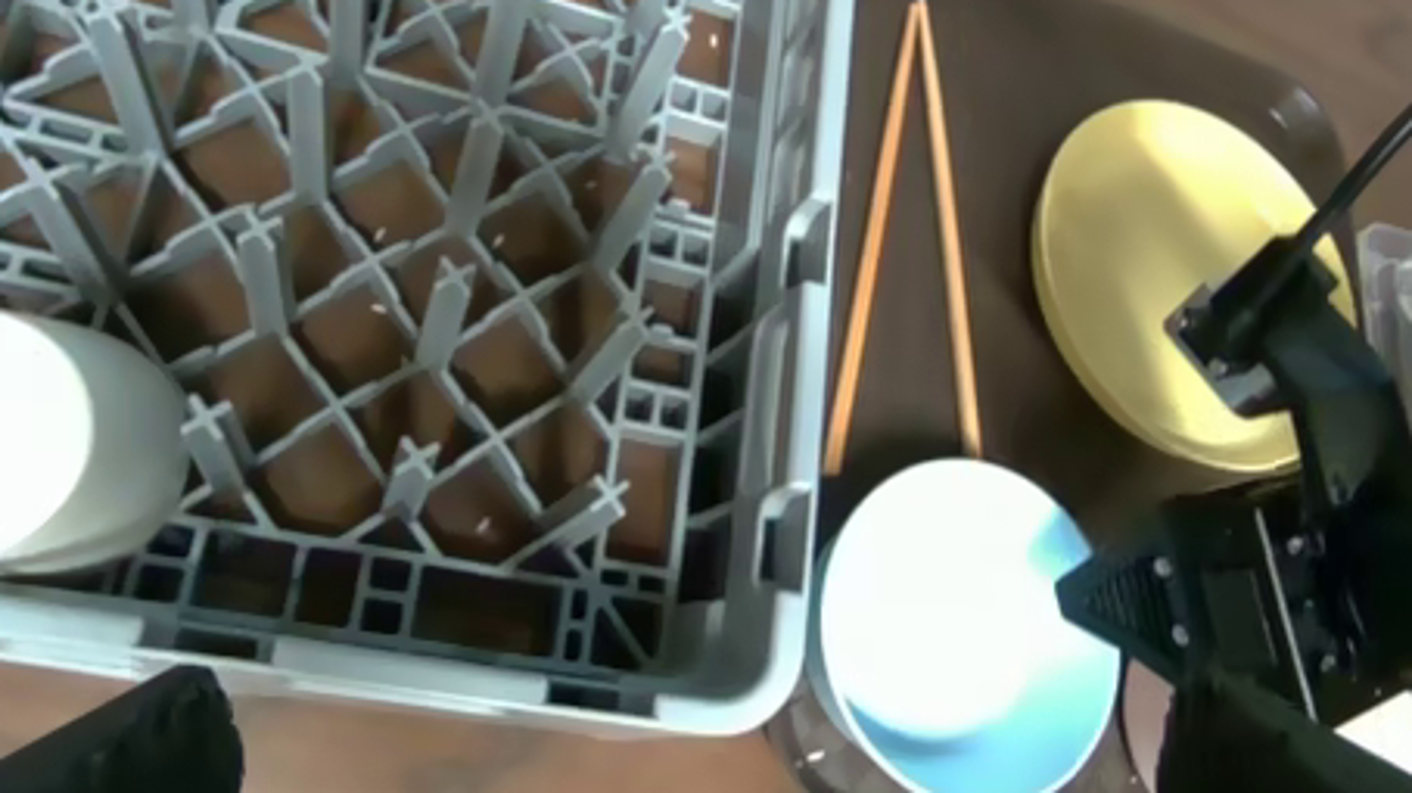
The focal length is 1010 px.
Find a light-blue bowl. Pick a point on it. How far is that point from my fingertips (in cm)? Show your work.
Where the fingertips would meet: at (675, 729), depth ~ 9.5 cm
Light-blue bowl: at (959, 545), depth ~ 39.3 cm
Ahead = object depth - fingertip depth = 39.3 - 9.5 = 29.8 cm
Right of the fingertips ~ 10.7 cm
Down from the fingertips ~ 3.4 cm
Straight-line distance = sqrt(ahead**2 + right**2 + down**2) = sqrt(29.8**2 + 10.7**2 + 3.4**2) = 31.8 cm
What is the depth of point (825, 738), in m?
0.371
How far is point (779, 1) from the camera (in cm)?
39.1
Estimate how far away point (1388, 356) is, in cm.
52.3
